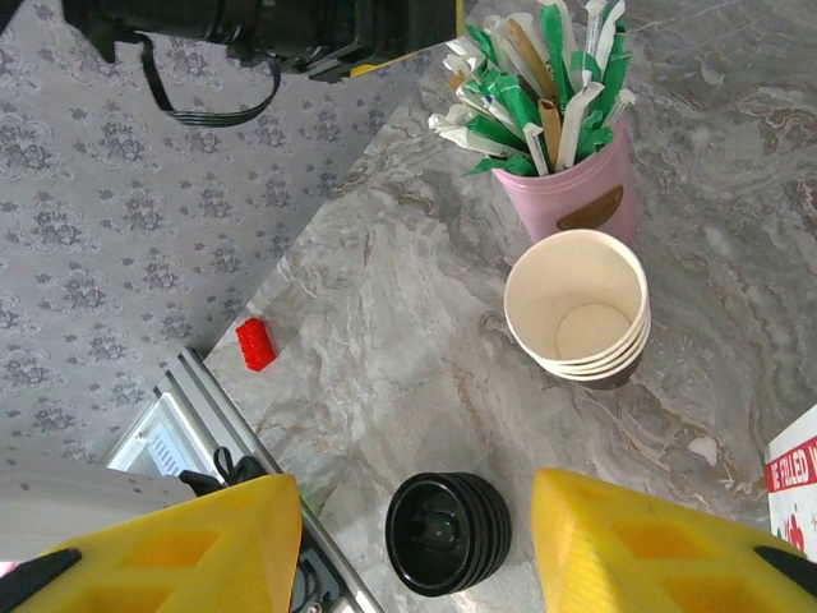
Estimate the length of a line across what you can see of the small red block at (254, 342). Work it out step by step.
True span ≈ 6.6 cm
Edge pixels: (247, 321), (264, 368)
Span in the image = √((264 - 247)² + (368 - 321)²) = 50 px
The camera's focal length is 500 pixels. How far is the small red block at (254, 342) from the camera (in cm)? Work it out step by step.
Depth = focal length · true span / span in the image = 500 · 6.6 / 50 = 66.0 cm
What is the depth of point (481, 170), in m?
0.325
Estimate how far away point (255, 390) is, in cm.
62.4
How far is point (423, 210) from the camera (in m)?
0.597
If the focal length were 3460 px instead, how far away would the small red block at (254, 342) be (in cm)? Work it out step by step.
Depth = focal length · true span / span in the image = 3460 · 6.6 / 50 = 456.7 cm
